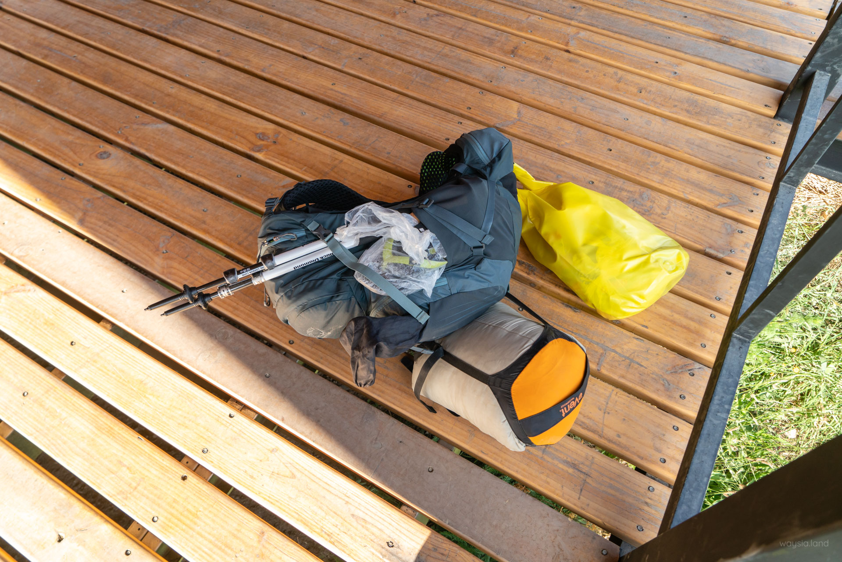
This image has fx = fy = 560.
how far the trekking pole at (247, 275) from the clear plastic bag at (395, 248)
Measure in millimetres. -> ~321mm
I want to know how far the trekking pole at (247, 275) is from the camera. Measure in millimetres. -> ~1198mm
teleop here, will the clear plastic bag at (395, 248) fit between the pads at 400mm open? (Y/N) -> Y
